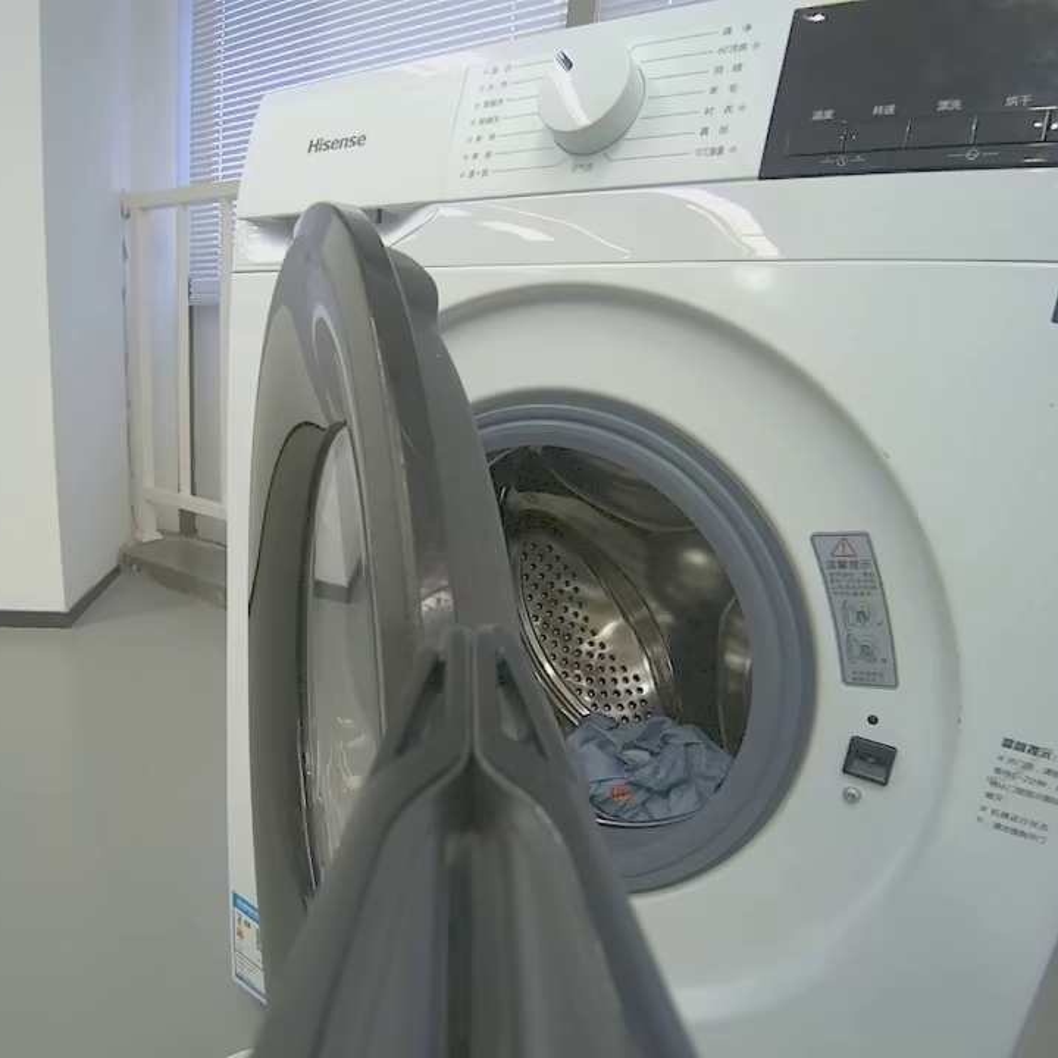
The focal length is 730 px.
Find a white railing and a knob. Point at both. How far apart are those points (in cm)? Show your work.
White railing: pixel (150, 497), depth: about 171.4 cm
Knob: pixel (588, 90), depth: about 37.6 cm
Gap across the image: about 79.3 cm
Depth gap = 171.4 - 37.6 = 133.8 cm
Distance = sqrt(gap across the image^2 + depth gap^2) = sqrt(79.3^2 + 133.8^2) = 155.5 cm
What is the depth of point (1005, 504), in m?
0.302
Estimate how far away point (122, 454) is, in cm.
168.7
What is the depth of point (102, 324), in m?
1.553
